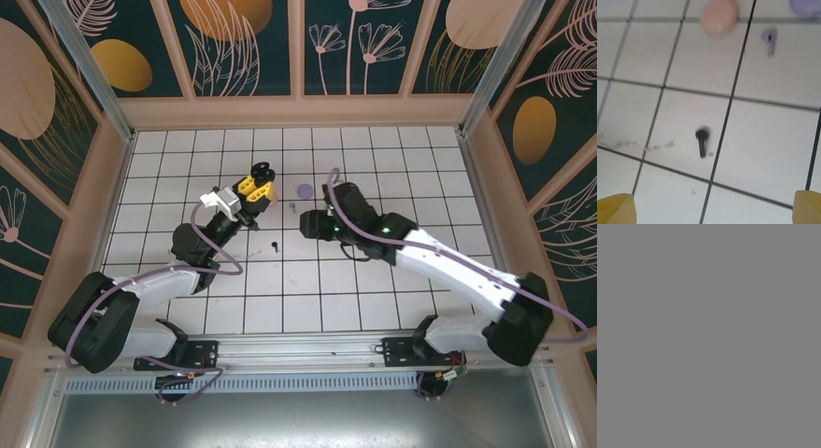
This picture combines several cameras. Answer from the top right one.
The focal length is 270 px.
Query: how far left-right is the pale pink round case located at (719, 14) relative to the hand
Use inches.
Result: right: 0.5 inches
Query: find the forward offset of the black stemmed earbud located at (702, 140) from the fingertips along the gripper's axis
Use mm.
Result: 192 millimetres
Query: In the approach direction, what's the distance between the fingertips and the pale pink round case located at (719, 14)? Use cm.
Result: 27.9 centimetres
